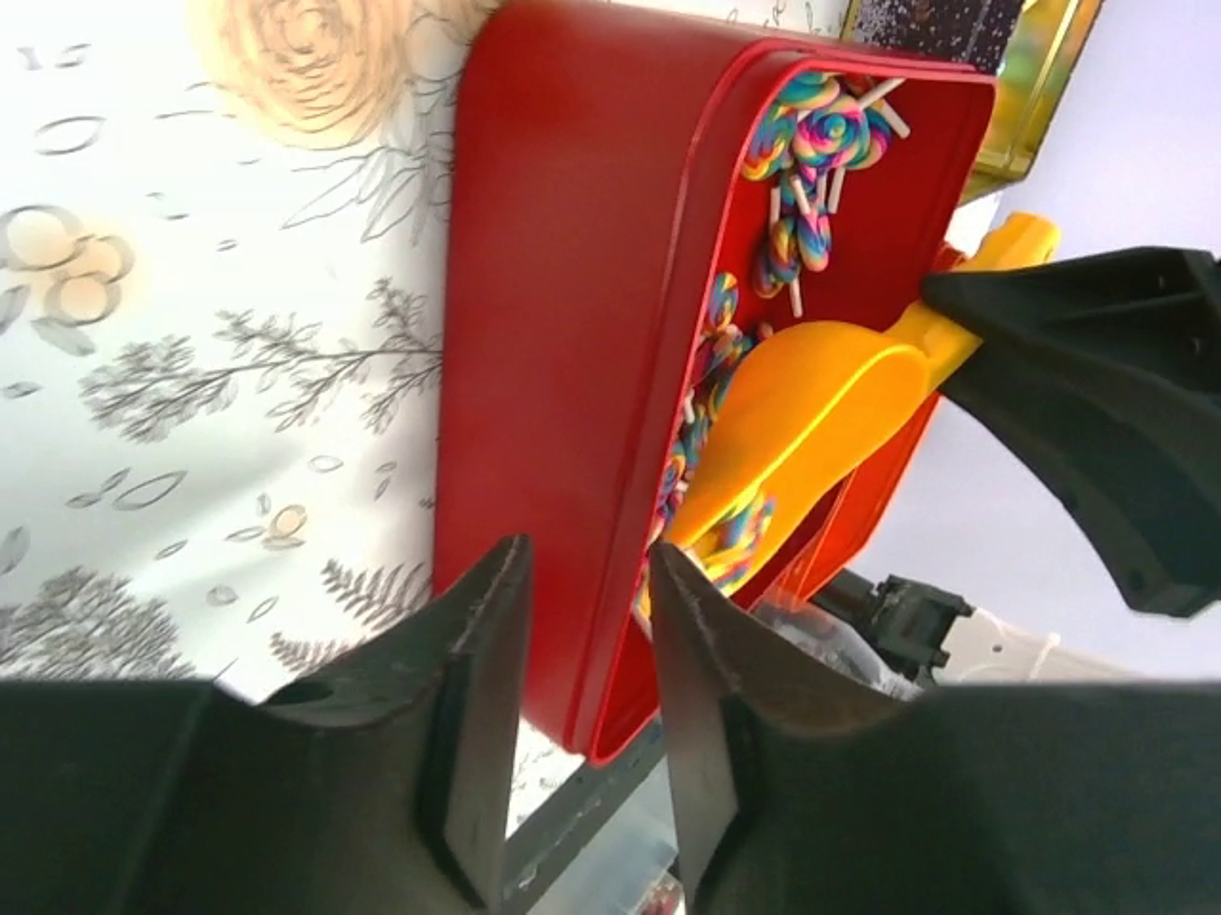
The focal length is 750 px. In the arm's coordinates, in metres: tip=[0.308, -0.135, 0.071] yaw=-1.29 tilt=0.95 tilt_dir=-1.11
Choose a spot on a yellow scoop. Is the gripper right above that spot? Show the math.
Yellow scoop: at (825, 391)
Going straight down, the gripper lands at: (397, 446)
Gap right in the image ≈ 0.094 m
Gap up in the image ≈ -0.010 m, after correcting for the viewing angle (in raw pixels, the point is above the landing spot)
Image right, in the arm's axes = (cos(yaw), sin(yaw)) = (cos(-1.29), sin(-1.29)) = (0.277, -0.961)
Image up, in the arm's axes = (-sin(yaw), cos(yaw)) = (0.961, 0.277)
Move = gap right × image right + gap up × image up = 0.094 × (0.277, -0.961) + (-0.010) × (0.961, 0.277) = (0.016, -0.093) m
New position = tip + move = (0.308, -0.135) + (0.016, -0.093) = (0.324, -0.228) m
Length of the move = √(0.016² + (-0.093)²) = 0.094 m
Lined up (within 0.02 m)? 0.094 ≥ 0.02, so no
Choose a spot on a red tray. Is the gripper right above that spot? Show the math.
Red tray: at (607, 115)
Going straight down, the gripper lands at: (397, 446)
Gap right in the image ≈ 0.030 m
Gap up in the image ≈ 0.072 m
Image right, in the arm's axes = (cos(yaw), sin(yaw)) = (cos(-1.29), sin(-1.29)) = (0.277, -0.961)
Image up, in the arm's axes = (-sin(yaw), cos(yaw)) = (0.961, 0.277)
Move = gap right × image right + gap up × image up = 0.030 × (0.277, -0.961) + 0.072 × (0.961, 0.277) = (0.078, -0.009) m
New position = tip + move = (0.308, -0.135) + (0.078, -0.009) = (0.386, -0.144) m
Length of the move = √(0.078² + (-0.009)²) = 0.079 m
Lined up (within 0.02 m)? 0.079 ≥ 0.02, so no
